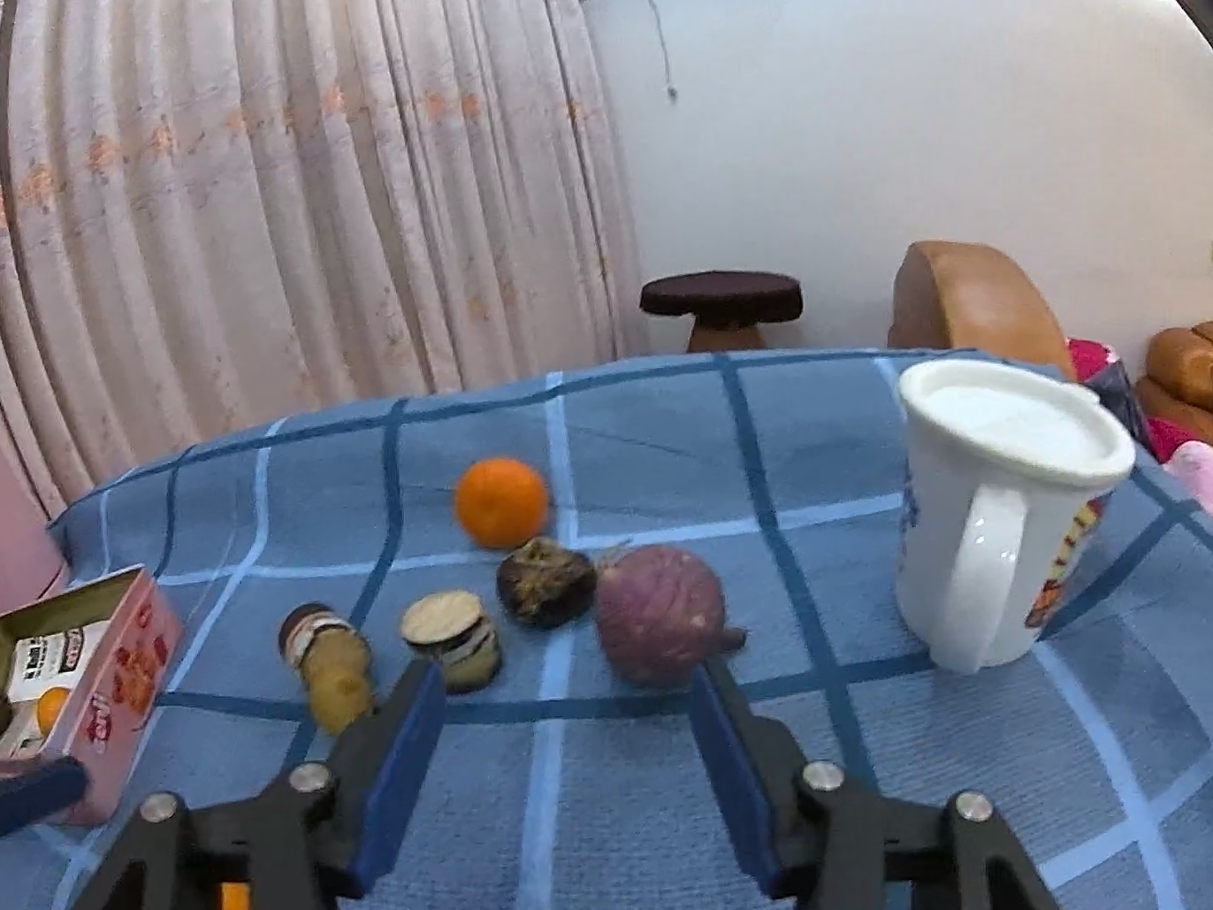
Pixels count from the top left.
In a re-render with exponential distance fog, which would show stronger contrast, the dark fruit at pixel (x=545, y=583) or the white mug?
the white mug
Nudge the white mug a little rightward in the picture: are the dark fruit at pixel (x=545, y=583) and the white mug then closer together or further apart?
further apart
In a mirrored copy of the camera image, which side of the white mug would the small orange at pixel (x=501, y=499) appear on: left or right?
right
Which of the white mug or the small orange at pixel (x=501, y=499) would a ball rolled straight from the camera at constant speed hit first, if aimed at each in turn?
the white mug
